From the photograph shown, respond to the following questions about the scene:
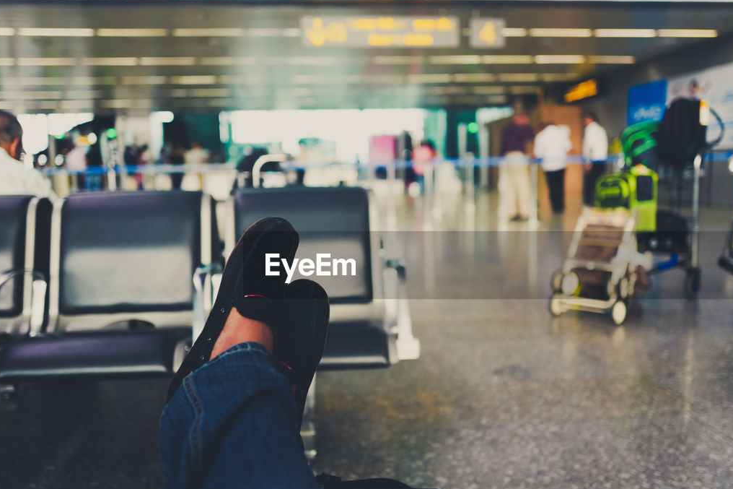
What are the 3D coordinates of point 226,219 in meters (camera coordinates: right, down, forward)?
(-0.61, -0.11, 2.93)

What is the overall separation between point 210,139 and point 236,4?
22091 mm

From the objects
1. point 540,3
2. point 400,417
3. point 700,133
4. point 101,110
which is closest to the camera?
point 400,417

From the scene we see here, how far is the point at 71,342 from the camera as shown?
2.36 metres

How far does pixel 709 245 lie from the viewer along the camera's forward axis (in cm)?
784

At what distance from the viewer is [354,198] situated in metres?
3.00

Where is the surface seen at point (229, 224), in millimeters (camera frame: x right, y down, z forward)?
(-597, -87, 2915)

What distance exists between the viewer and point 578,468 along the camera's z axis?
220cm

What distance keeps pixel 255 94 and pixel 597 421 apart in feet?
67.3

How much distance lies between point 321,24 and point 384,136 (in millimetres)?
20195

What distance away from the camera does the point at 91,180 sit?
15877mm

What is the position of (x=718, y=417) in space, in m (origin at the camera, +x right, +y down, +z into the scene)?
(1.40, 0.68, 2.59)

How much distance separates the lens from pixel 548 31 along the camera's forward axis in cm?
1322

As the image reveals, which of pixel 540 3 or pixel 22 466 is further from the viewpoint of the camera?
pixel 540 3

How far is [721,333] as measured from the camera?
3.86 m

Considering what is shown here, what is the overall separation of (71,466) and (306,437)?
839 mm

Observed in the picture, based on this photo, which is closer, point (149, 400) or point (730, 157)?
point (149, 400)

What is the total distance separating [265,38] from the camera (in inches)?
518

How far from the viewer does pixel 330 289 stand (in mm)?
2863

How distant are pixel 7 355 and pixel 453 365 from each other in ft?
6.63

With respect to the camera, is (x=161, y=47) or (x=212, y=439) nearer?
(x=212, y=439)

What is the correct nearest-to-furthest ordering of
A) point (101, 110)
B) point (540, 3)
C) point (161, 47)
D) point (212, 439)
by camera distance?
point (212, 439), point (540, 3), point (161, 47), point (101, 110)

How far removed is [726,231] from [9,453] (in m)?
9.36
